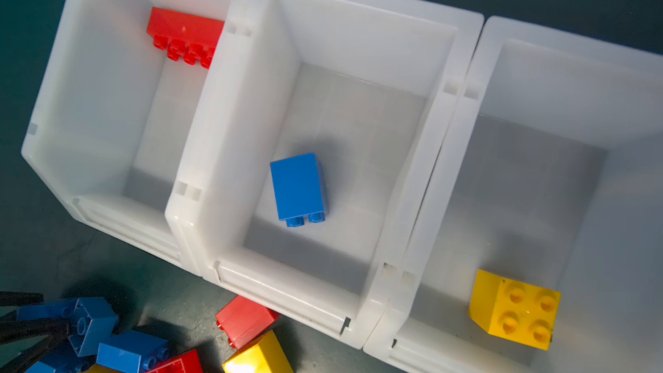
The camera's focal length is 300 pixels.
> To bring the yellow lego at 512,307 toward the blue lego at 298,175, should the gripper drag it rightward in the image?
No
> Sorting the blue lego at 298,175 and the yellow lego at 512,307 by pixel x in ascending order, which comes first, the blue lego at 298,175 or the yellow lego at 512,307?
The blue lego
